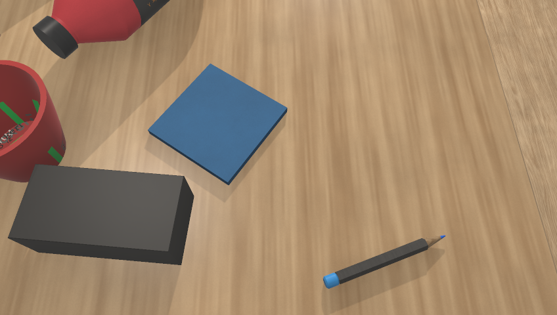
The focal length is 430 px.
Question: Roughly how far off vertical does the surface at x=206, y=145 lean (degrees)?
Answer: 90

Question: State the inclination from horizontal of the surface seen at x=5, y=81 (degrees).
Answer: 78

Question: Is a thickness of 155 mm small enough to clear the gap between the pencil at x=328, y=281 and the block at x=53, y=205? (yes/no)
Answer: No

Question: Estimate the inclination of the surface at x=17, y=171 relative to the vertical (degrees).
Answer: 14

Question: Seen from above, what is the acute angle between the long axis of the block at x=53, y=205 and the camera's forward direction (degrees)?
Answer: 85

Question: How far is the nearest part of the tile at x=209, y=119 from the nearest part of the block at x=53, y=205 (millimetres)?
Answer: 20

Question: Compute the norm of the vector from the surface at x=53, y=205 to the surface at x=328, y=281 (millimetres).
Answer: 178

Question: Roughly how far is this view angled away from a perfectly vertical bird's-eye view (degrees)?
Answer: 26

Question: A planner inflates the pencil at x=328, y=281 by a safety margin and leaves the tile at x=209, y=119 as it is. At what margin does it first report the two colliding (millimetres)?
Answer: 92

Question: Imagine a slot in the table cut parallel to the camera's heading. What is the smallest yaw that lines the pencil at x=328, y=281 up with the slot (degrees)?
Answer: 69

